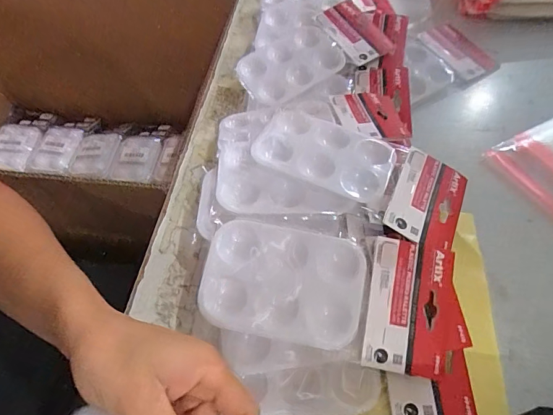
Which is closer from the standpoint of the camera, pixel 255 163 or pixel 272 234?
pixel 272 234

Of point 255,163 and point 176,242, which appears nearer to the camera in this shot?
point 255,163

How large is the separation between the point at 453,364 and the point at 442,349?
14 mm

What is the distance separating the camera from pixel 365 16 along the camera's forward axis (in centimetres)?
52.4

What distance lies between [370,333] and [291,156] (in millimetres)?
160

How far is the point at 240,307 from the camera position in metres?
0.301

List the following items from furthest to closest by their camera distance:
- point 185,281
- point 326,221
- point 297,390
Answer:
point 185,281, point 326,221, point 297,390

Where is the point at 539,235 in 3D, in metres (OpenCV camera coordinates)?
(0.249, 0.027, 0.364)

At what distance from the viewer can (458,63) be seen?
505 millimetres

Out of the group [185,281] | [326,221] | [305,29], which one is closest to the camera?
[326,221]

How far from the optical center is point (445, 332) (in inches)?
11.76

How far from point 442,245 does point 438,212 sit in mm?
32

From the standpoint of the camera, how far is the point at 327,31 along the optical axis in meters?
0.506

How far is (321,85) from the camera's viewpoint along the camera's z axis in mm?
480

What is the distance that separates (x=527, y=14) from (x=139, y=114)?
0.825 meters

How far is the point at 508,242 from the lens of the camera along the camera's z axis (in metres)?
0.365

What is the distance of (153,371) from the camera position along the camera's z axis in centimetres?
20.3

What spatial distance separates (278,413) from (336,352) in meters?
0.064

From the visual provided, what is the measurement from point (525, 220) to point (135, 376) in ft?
1.215

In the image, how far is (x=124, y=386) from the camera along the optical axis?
199 millimetres

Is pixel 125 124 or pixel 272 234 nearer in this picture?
pixel 272 234

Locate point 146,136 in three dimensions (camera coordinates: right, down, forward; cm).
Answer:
(-29.8, -16.2, 90.7)

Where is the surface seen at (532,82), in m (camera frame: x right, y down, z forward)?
(0.321, -0.156, 0.490)
